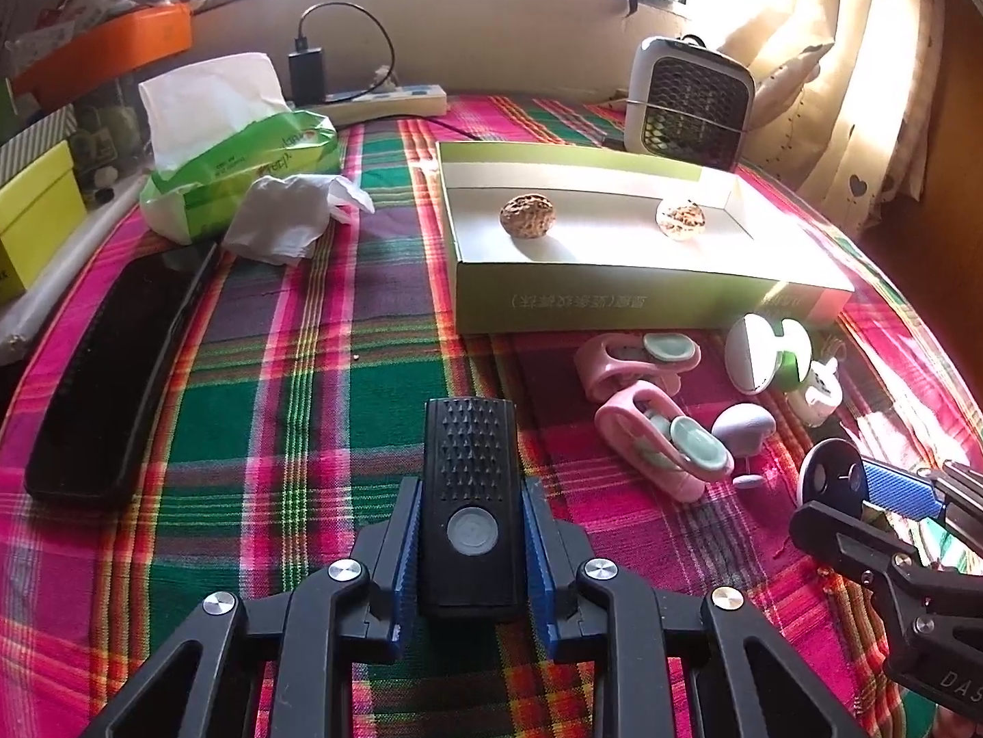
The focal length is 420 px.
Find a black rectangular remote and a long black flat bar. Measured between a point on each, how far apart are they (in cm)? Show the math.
Black rectangular remote: pixel (471, 498), depth ~ 10.5 cm
Long black flat bar: pixel (122, 355), depth ~ 14.5 cm
Difference across the image ~ 16.5 cm
Depth difference = 14.5 - 10.5 = 4.0 cm
Total distance = sqrt(difference across the image**2 + depth difference**2) = sqrt(16.5**2 + 4.0**2) = 17.0 cm
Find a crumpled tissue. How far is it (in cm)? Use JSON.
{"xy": [293, 218], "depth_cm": 20.0}
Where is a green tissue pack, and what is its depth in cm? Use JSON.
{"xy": [245, 156], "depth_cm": 22.4}
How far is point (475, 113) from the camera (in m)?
0.41
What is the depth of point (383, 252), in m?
0.21
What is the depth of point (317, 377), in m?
0.16
